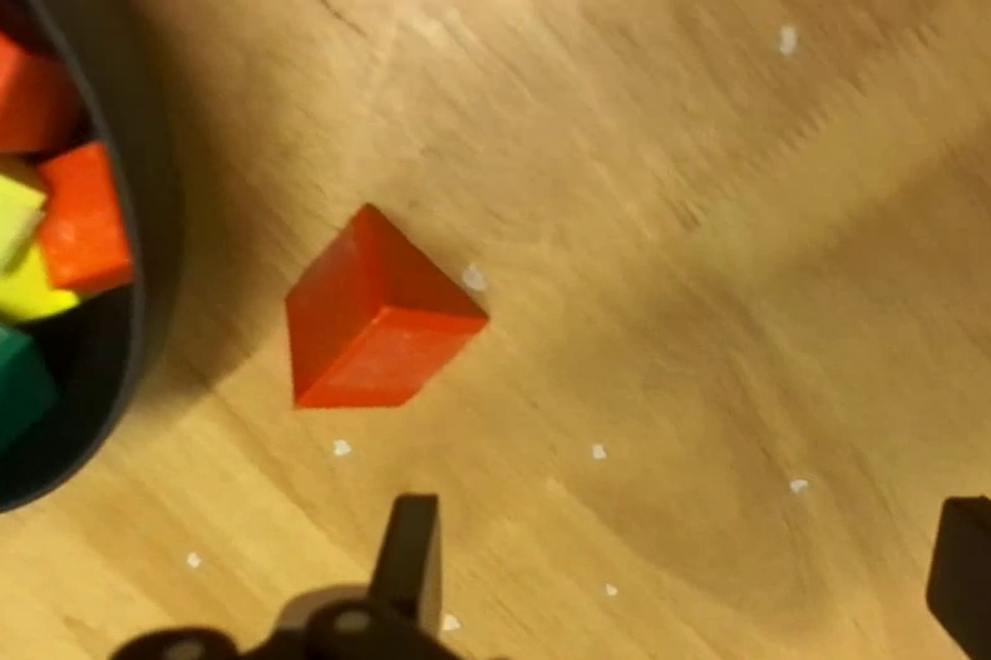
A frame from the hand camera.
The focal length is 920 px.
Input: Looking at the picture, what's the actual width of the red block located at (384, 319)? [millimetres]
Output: Close to 53 mm.
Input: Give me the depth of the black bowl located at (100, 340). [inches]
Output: The black bowl located at (100, 340) sits about 10.4 in away.
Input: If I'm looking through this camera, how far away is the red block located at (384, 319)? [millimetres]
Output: It's roughly 221 mm from the lens.
